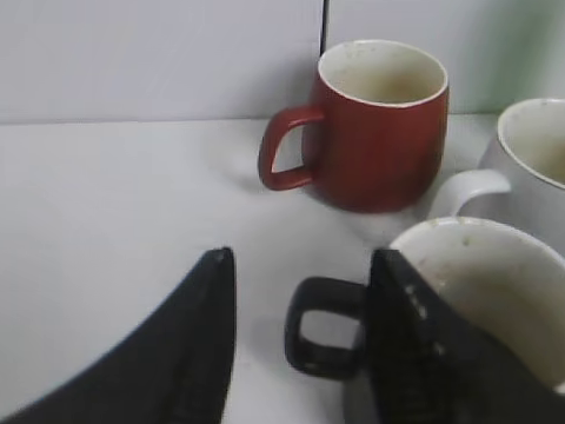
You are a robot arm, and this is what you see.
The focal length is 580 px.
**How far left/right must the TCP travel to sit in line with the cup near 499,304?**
8.8 cm to the right.

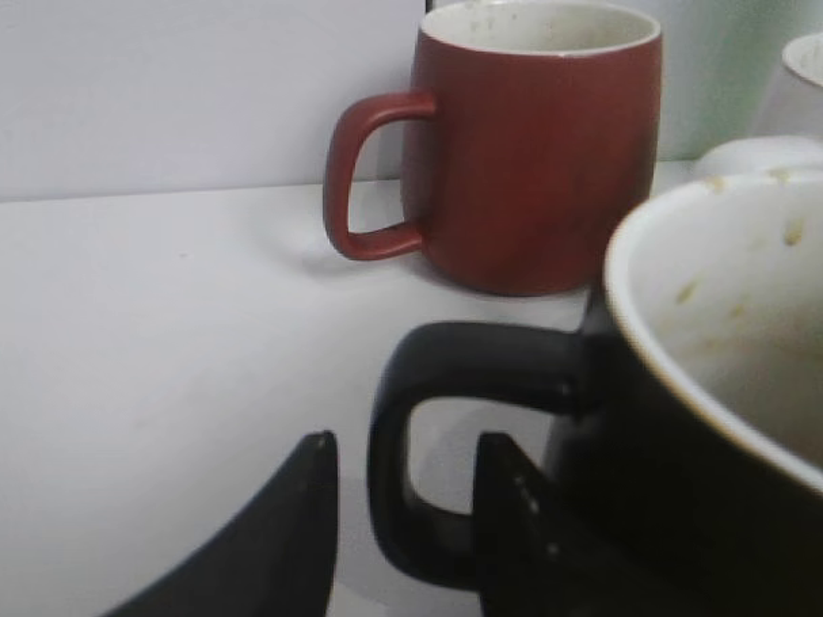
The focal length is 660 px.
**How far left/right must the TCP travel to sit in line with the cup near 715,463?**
3.2 cm to the right.

